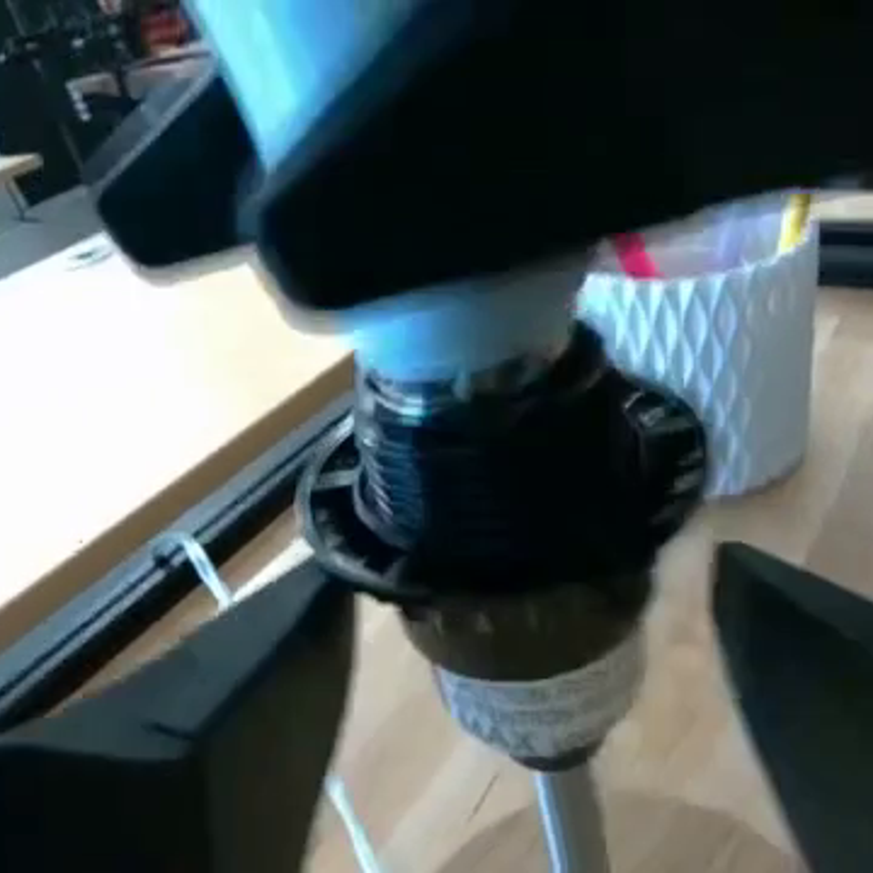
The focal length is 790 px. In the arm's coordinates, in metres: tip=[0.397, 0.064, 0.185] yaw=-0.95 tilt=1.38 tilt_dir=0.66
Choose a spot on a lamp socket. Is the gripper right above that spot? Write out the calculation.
Lamp socket: pixel (505, 474)
Where the gripper would land: (548, 579)
Error right in the image: about -0.002 m
Error up in the image: about -0.007 m, ignoring height (the point only appears above the landing spot because of the viewpoint)
Image right, in the arm's axes = (cos(yaw), sin(yaw)) = (cos(-0.95), sin(-0.95)) = (0.582, -0.813)
Image up, in the arm's axes = (-sin(yaw), cos(yaw)) = (0.813, 0.582)
Move = error right * image right + error up * image up = -0.002 * (0.582, -0.813) + (-0.007) * (0.813, 0.582) = (-0.007, -0.002) m
Goal = tip + move = (0.397, 0.064) + (-0.007, -0.002) = (0.390, 0.062) m
Length of the move = sqrt((-0.007)^2 + (-0.002)^2) = 0.007 m
Lined up (within 0.02 m)? 0.007 < 0.02, so yes
